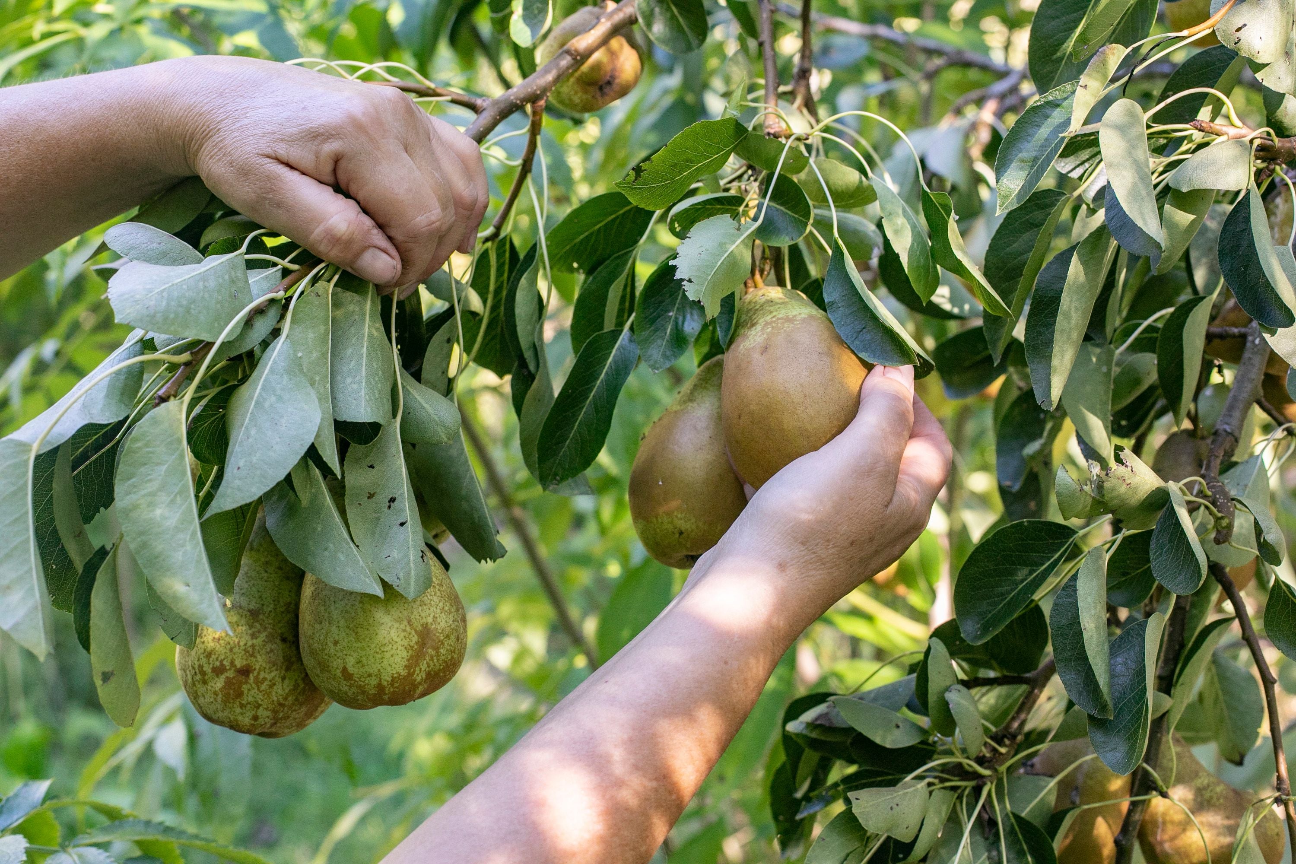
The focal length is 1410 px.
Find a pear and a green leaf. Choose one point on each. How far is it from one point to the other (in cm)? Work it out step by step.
Pear: at (255, 650), depth ≈ 52.5 cm
Green leaf: at (166, 516), depth ≈ 44.1 cm
Gap in the image plane ≈ 5.5 cm
Depth gap = 52.5 - 44.1 = 8.4 cm
Total distance = sqrt(gap in the image plane^2 + depth gap^2) = sqrt(5.5^2 + 8.4^2) = 10.0 cm
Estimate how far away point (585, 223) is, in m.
0.613
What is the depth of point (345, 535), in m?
0.486
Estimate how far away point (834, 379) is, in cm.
53.0
